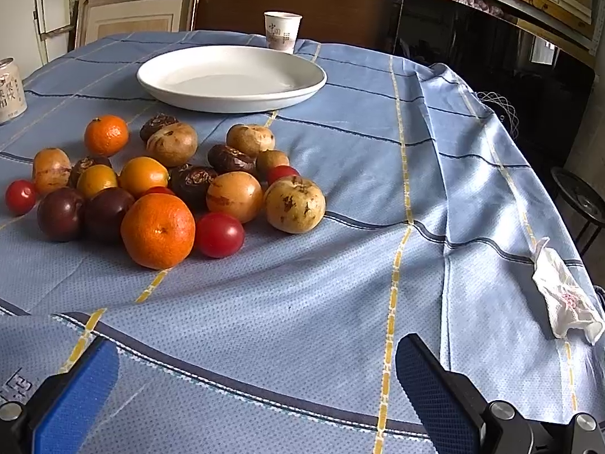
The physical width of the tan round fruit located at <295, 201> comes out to 1.6 in.
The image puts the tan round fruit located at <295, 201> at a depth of 9.0 in.
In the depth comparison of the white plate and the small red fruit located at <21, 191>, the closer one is the small red fruit.
